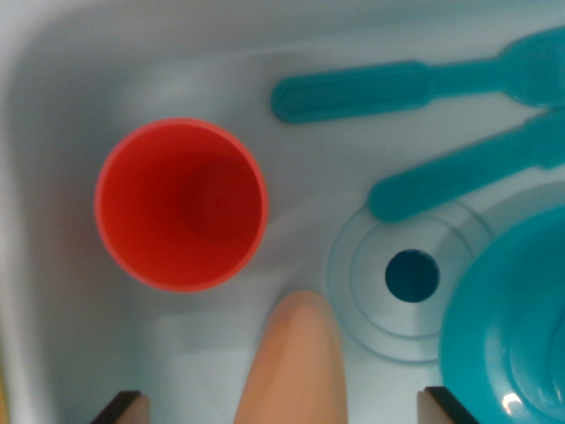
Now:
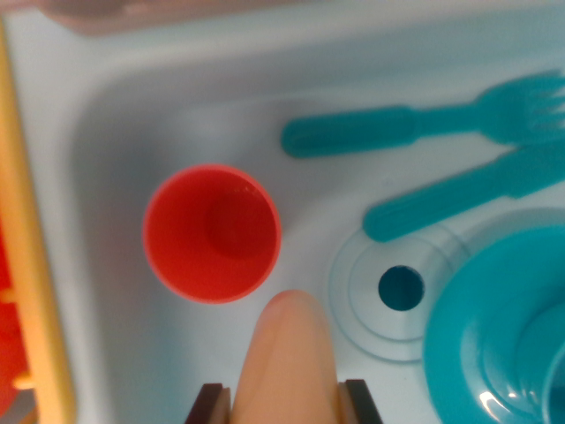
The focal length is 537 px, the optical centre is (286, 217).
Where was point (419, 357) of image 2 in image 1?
[435, 356]
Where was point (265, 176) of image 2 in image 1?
[252, 144]
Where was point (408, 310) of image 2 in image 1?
[420, 302]
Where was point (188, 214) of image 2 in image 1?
[159, 186]
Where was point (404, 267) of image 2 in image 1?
[415, 251]
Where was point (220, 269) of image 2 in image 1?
[197, 253]
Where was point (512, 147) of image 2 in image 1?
[542, 109]
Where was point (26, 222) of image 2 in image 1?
out of view
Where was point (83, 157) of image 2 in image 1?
[21, 106]
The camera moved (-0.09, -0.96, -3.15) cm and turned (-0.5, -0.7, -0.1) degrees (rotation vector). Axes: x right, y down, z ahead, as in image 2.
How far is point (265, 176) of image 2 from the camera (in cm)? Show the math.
In image 1: (252, 144)
Lens distortion: small
Without the rotation = (252, 144) rotated by (0.5, 0.7, 0.1) degrees = (259, 139)
Disparity in y = 139 - 176 = -37 px
Pixels from centre = 139 - 217 = -78 px
Depth = (focal length * move down - pixels from centre * move ahead) / disparity = (537 * (-0.96) - (-78) * (-3.15)) / (-37) = (-515.52 - 245.7) / (-37) = -761.22 / (-37) = 20.6 cm
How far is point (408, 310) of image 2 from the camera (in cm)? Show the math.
In image 1: (420, 302)
Lens distortion: small
Without the rotation = (420, 302) rotated by (0.5, 0.7, 0.1) degrees = (427, 298)
Disparity in x = 427 - 408 = 19 px
Pixels from centre = 427 - 286 = 141 px
Depth = (focal length * move right - pixels from centre * move ahead) / disparity = (537 * (-0.09) - 141 * (-3.15)) / 19 = (-48.33 - (-444.15)) / 19 = 395.82 / 19 = 20.8 cm
